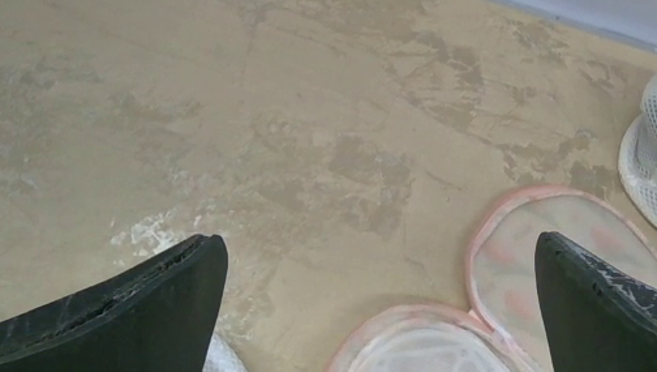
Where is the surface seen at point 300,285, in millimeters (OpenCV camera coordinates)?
(-19, 73, 427)

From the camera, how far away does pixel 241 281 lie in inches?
16.68

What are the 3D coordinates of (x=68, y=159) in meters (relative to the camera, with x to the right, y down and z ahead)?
(-0.193, -0.020, 0.449)

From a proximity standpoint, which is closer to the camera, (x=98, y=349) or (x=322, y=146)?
(x=98, y=349)

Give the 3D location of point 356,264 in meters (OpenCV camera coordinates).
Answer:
(0.023, 0.060, 0.438)

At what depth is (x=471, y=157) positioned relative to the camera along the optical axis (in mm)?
492

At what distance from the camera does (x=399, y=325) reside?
410mm

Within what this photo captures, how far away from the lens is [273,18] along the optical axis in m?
0.532

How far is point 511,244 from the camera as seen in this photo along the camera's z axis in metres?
0.460

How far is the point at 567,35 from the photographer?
22.62 inches

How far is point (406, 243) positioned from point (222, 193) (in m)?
0.149

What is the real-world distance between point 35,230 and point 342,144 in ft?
0.761

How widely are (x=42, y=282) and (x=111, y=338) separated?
35.0 centimetres

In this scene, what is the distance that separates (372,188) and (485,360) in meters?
0.160

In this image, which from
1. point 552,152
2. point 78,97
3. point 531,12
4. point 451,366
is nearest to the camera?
point 451,366

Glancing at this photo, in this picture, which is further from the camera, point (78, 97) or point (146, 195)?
point (78, 97)

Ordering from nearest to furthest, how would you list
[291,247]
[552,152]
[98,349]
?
[98,349] → [291,247] → [552,152]

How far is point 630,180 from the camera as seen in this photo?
488mm

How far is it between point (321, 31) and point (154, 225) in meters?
0.234

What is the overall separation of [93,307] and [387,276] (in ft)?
1.154

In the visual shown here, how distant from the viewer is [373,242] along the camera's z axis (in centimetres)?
44.7

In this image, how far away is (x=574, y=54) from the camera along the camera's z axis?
1.853 feet

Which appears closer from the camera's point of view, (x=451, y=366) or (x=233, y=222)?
(x=451, y=366)
